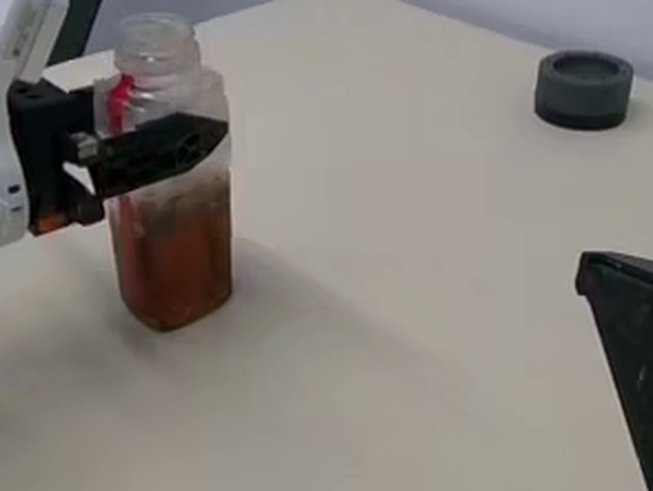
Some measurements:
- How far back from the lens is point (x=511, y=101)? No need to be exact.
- 0.67 m
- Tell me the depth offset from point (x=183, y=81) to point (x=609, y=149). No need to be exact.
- 0.23 m
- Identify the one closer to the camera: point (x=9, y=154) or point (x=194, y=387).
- point (x=9, y=154)
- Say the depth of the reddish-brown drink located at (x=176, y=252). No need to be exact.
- 0.42 m
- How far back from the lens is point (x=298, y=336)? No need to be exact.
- 0.44 m
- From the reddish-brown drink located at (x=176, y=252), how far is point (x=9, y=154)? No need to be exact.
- 0.11 m
